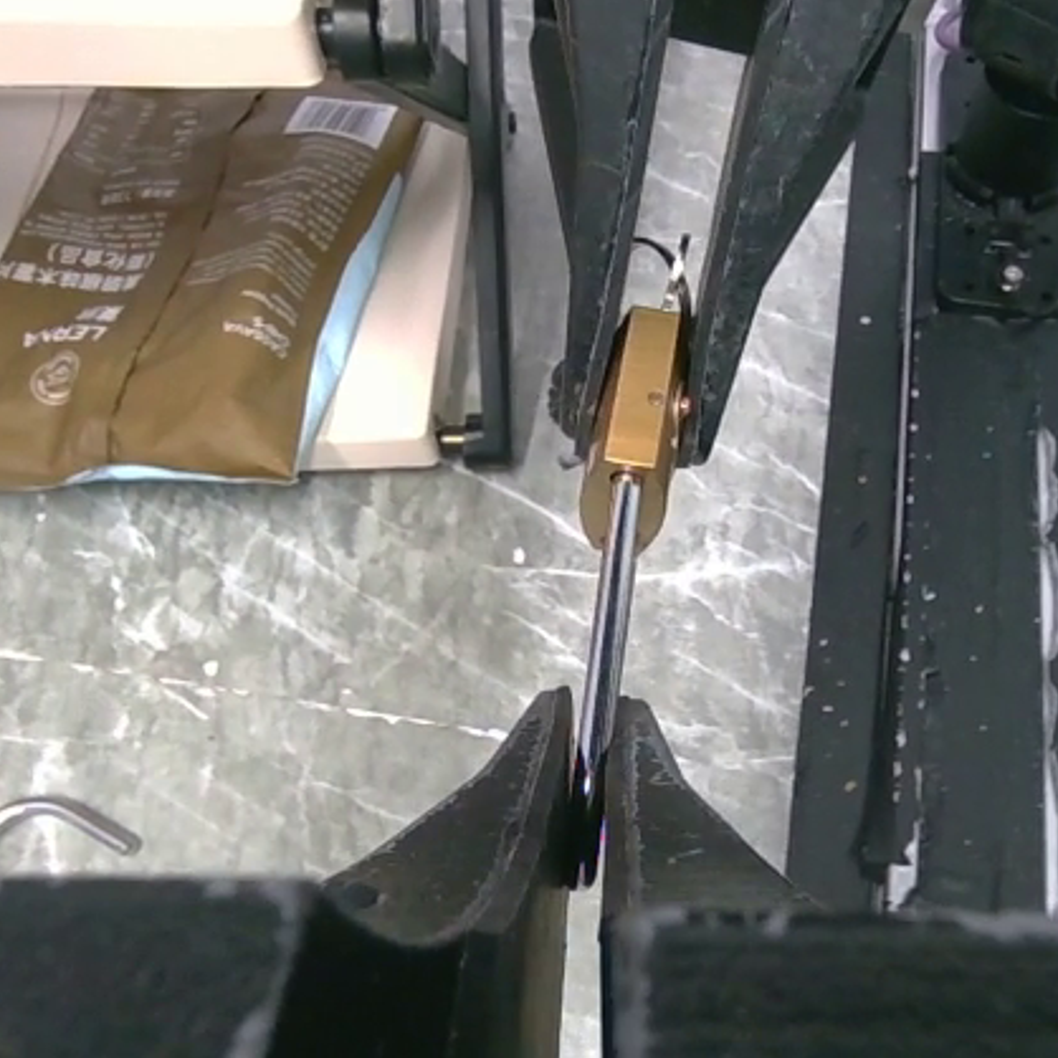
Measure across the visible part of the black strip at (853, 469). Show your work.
Actual span ≈ 3.4 cm
Endpoints: (826, 467), (897, 474)
Span in pixels = √((897 - 826)² + (474 - 467)²) = 71 px
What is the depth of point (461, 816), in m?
0.098
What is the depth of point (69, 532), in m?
0.458
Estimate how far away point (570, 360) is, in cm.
14.5
